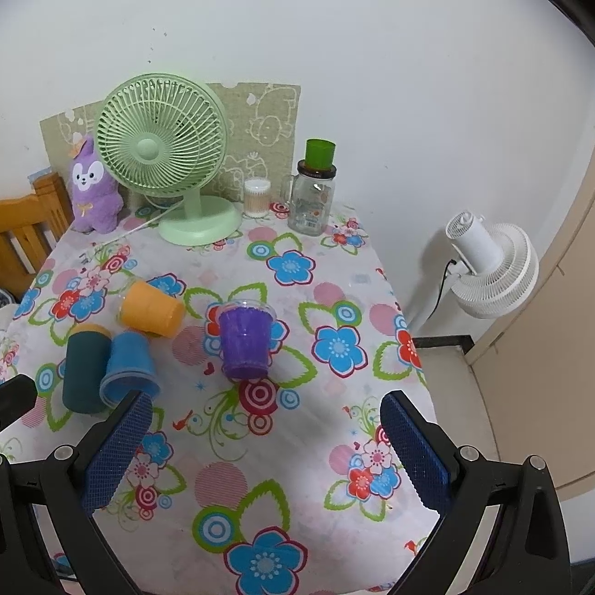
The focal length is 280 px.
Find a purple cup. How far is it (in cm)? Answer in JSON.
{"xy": [246, 321], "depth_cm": 32.8}
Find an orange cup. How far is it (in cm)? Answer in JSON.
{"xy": [147, 308], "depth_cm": 34.6}
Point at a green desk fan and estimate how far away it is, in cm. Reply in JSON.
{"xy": [162, 127], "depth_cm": 30.2}
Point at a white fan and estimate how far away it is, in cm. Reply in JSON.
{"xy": [495, 275], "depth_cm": 52.6}
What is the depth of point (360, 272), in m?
0.49
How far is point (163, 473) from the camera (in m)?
0.27
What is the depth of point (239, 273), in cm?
47.2
